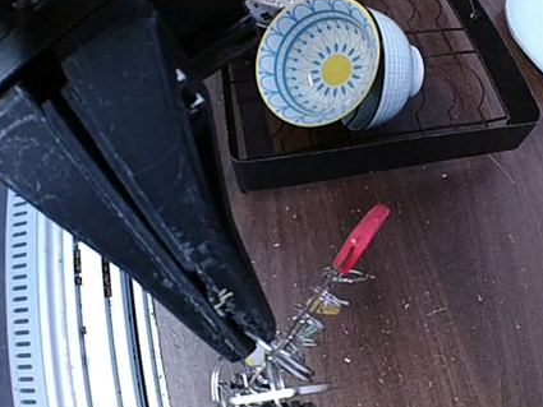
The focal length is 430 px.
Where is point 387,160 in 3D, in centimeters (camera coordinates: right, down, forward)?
(9.7, -3.6, 35.3)

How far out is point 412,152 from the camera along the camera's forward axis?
348 millimetres

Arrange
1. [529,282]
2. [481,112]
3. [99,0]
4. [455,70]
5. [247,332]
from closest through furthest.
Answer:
[99,0], [247,332], [529,282], [481,112], [455,70]

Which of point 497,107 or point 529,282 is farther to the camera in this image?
point 497,107

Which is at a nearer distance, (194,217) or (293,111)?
(194,217)

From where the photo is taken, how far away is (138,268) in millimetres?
86

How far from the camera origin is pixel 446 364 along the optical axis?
335 mm

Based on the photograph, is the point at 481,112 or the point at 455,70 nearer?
the point at 481,112

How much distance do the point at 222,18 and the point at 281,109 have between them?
0.266 meters

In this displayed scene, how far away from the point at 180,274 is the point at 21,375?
363 millimetres

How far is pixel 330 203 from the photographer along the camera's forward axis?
1.278ft

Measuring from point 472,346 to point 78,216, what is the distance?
357 millimetres

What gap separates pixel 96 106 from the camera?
7.6cm

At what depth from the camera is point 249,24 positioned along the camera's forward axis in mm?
121

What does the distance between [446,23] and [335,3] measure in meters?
0.178

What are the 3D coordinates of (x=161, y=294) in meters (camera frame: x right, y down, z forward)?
(-0.023, 0.019, 0.089)

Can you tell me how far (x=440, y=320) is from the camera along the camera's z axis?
34.8cm

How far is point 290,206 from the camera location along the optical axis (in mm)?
391

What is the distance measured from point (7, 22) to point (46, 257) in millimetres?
358

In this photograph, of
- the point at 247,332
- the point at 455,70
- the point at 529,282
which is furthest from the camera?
the point at 455,70

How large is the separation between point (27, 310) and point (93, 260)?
0.281 ft

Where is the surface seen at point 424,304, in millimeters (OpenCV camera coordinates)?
(132, 88, 354)

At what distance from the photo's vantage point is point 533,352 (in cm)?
33.2
